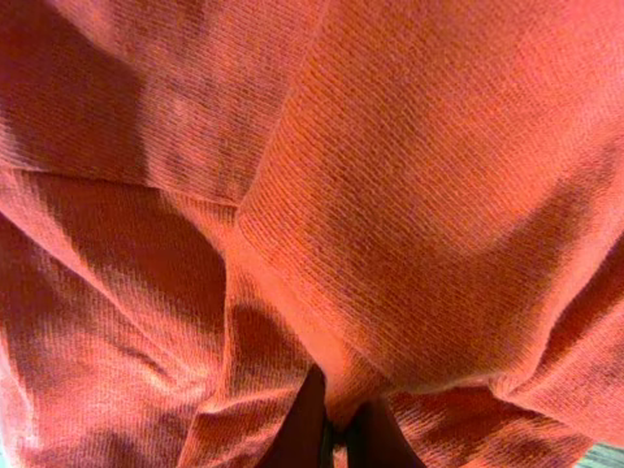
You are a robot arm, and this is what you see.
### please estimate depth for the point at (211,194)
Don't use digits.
Ninety millimetres

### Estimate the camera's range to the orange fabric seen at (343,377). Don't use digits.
Eighty-three millimetres

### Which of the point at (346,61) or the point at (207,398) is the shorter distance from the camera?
The point at (346,61)

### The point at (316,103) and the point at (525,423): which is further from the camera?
The point at (525,423)

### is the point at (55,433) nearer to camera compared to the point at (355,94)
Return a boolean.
False

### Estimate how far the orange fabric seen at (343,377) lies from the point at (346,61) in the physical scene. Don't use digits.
Fifty-eight millimetres

